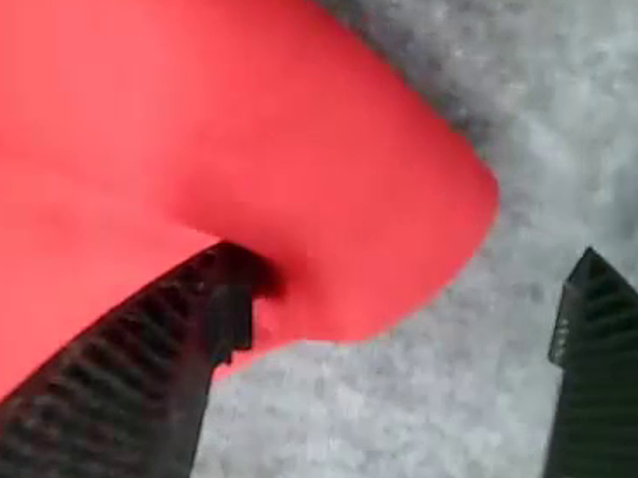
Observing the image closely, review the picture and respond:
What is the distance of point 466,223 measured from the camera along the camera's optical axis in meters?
0.115

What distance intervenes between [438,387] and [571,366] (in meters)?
0.061

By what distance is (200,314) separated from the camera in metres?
0.115

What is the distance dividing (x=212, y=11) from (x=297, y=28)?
1.1 centimetres

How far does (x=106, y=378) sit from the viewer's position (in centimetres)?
10.0

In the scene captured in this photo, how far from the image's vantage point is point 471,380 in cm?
16.2

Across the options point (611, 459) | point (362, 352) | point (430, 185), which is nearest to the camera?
point (611, 459)

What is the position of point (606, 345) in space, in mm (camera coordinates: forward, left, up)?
(107, -38, -14)

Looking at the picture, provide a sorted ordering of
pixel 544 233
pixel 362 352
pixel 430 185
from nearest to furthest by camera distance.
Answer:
pixel 430 185
pixel 544 233
pixel 362 352

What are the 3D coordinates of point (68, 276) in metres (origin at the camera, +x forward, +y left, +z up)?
(0.142, 0.045, -0.007)

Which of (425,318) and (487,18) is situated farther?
(425,318)

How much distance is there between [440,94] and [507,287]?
0.144 feet

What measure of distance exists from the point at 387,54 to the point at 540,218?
1.58 inches

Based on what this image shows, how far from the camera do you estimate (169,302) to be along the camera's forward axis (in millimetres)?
117

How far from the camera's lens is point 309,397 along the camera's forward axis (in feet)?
0.553

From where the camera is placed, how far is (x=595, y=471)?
3.48 inches

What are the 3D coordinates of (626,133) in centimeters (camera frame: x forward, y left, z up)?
(11.7, -4.6, 1.6)

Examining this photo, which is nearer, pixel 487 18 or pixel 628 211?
pixel 487 18

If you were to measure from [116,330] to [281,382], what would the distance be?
6.2 cm

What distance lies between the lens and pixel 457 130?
0.386 ft

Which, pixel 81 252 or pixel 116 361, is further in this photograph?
pixel 81 252

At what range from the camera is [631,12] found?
0.103 m
